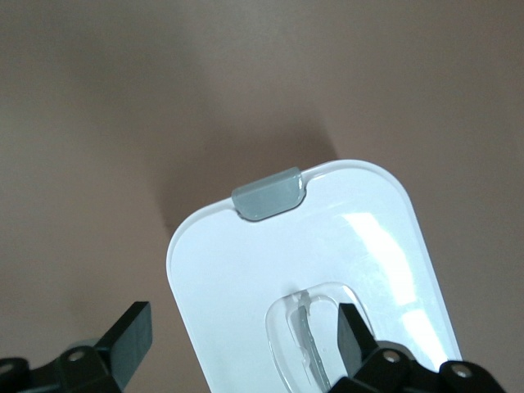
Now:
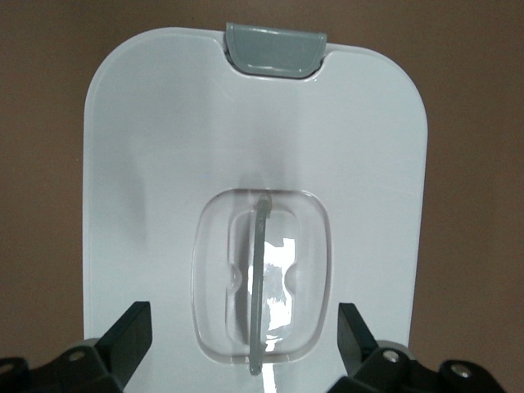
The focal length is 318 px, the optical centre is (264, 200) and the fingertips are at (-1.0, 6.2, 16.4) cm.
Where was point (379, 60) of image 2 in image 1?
[346, 169]
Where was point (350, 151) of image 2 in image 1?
[351, 240]
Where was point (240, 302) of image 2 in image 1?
[314, 369]
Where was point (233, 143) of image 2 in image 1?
[267, 269]
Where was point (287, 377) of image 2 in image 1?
out of view
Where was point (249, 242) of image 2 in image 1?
[304, 328]
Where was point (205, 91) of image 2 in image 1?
[236, 243]
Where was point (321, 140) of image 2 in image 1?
[327, 241]
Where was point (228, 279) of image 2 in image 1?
[301, 357]
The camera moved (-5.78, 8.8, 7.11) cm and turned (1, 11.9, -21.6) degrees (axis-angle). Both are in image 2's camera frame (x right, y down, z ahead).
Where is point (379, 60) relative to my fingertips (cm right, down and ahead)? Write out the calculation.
In image 1: (346, 169)
Lens distortion: small
With the camera's turn undone = (346, 169) rotated by (-1, -11.9, 21.6) degrees = (284, 195)
Shift in y = 195 − 60 = 135 px
Pixels from centre = 195 − 200 = -5 px
Depth = (focal length × move down − pixels from centre × move ahead) / shift = (318 × 8.8 − (-5) × 7.11) / 135 = (2798.4 − (-35.55)) / 135 = 2833.95 / 135 = 21.0 cm
Right of the camera = (x − centre x) × depth / focal length = (379 − 264) × 21.0 / 318 = 7.6 cm
Down from the camera = (y − centre y) × depth / focal length = (60 − 200) × 21.0 / 318 = -9.2 cm
From the fingertips = (right, down, depth) − fingertips = (7.6, -9.2, 21.0) − (-1.0, 6.2, 16.4) = (8.6, -15.4, 4.6) cm
Between the fingers? no
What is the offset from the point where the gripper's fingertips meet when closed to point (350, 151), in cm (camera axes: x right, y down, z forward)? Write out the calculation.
In image 1: (351, 240)
Lens distortion: small
With the camera's turn undone = (351, 240) rotated by (-1, -11.9, 21.6) degrees = (263, 261)
Shift in y = 261 − 151 = 110 px
Pixels from centre = 261 − 200 = 61 px
Depth = (focal length × move down − pixels from centre × move ahead) / shift = (318 × 8.8 − 61 × 7.11) / 110 = (2798.4 − 433.71) / 110 = 2364.69 / 110 = 21.5 cm
Right of the camera = (x − centre x) × depth / focal length = (350 − 264) × 21.5 / 318 = 5.8 cm
Down from the camera = (y − centre y) × depth / focal length = (151 − 200) × 21.5 / 318 = -3.3 cm
From the fingertips = (right, down, depth) − fingertips = (5.8, -3.3, 21.5) − (-1.0, 6.2, 16.4) = (6.8, -9.5, 5.1) cm
Between the fingers? no
